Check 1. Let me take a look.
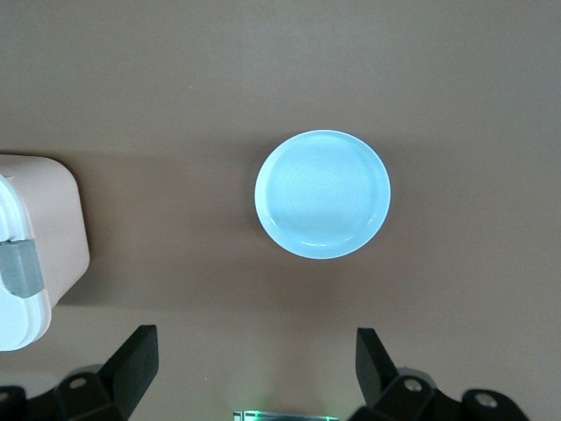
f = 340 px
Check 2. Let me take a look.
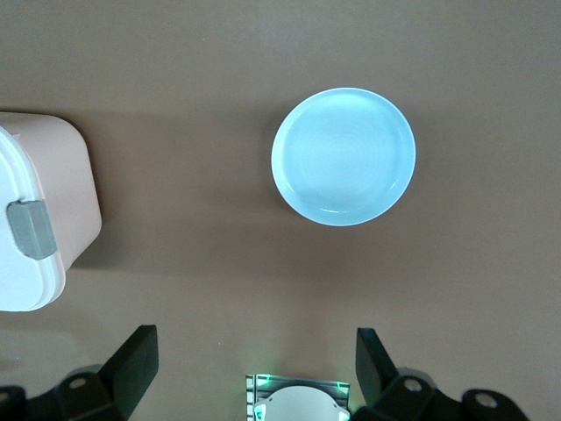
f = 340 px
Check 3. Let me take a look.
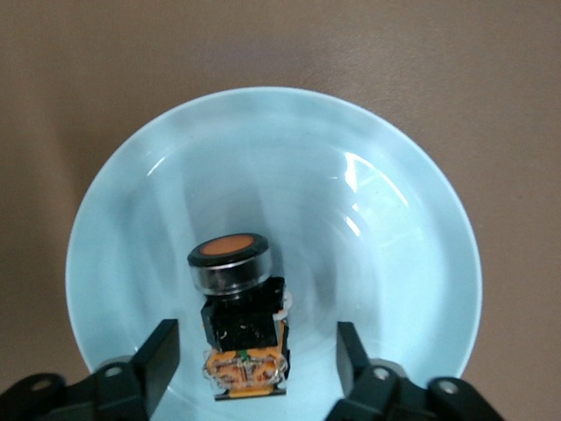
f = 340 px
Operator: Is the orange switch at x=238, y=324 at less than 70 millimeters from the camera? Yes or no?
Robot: no
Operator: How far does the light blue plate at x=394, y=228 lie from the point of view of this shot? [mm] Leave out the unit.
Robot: 154
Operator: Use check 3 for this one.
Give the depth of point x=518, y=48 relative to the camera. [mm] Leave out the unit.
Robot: 142
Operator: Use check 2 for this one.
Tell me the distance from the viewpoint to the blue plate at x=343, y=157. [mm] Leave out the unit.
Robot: 451
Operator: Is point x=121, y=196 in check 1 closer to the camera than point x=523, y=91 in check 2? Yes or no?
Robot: no
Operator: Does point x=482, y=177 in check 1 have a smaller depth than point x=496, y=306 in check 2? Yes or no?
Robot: yes
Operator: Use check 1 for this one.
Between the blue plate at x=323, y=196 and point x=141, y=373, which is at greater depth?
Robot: blue plate at x=323, y=196
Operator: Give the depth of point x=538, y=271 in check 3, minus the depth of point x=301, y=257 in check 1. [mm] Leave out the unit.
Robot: -356
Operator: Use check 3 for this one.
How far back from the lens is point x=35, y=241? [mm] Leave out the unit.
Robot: 170
